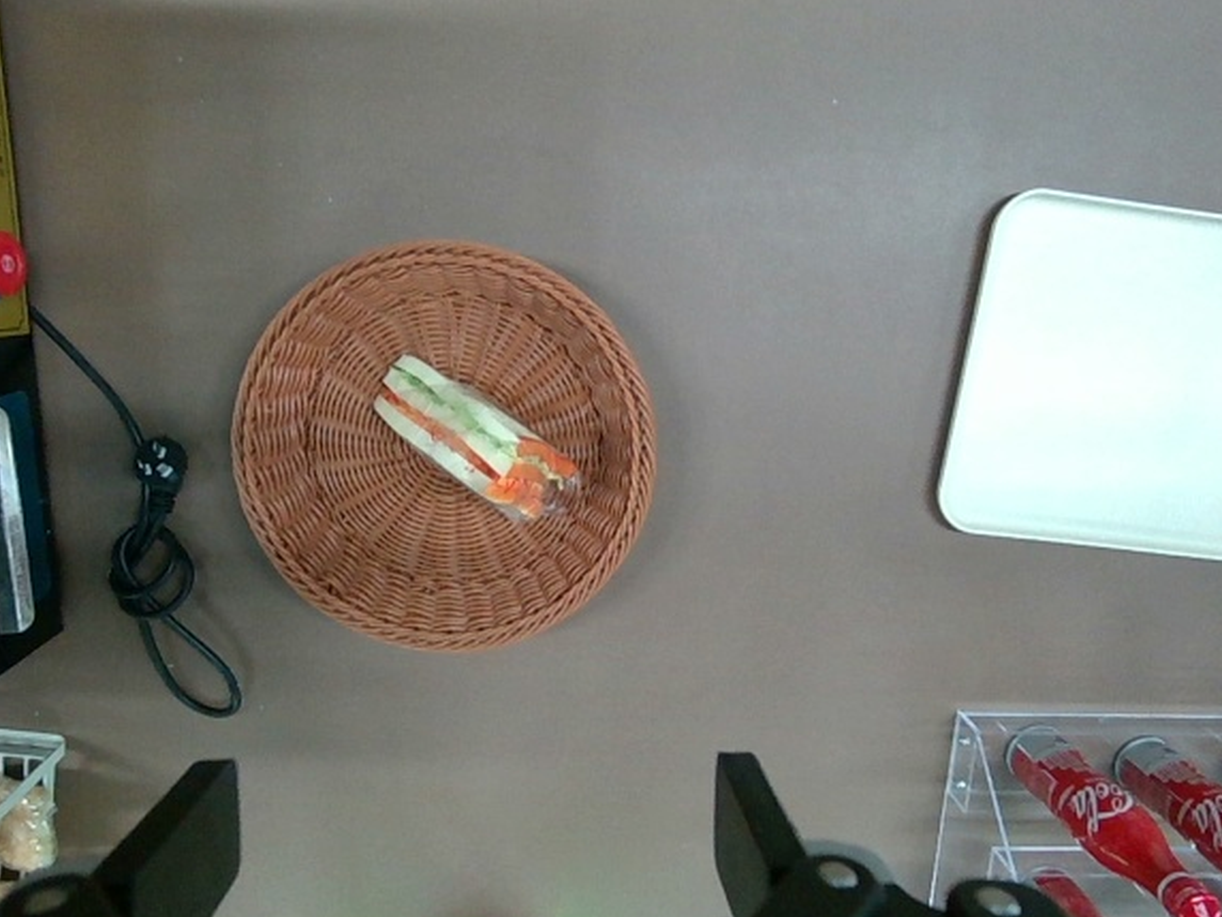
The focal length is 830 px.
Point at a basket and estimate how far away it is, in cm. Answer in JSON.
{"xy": [334, 533], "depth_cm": 59.9}
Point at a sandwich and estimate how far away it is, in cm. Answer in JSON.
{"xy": [477, 439], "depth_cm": 55.7}
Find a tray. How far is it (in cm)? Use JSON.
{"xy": [1122, 372], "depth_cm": 62.3}
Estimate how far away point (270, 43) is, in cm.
56.5
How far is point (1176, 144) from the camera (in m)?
0.59
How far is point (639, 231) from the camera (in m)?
0.60
